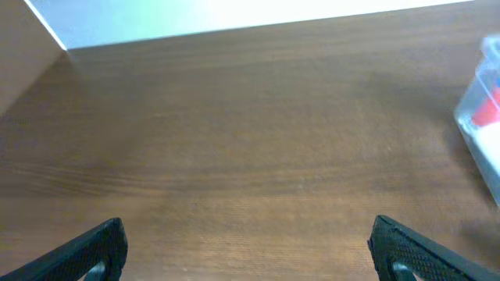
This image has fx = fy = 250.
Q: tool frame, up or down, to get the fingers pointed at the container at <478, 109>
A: Down
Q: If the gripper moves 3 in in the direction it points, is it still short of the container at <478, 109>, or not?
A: Yes
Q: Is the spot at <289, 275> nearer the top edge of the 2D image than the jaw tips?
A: No
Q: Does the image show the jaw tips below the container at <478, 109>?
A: Yes
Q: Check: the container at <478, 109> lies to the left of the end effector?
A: No
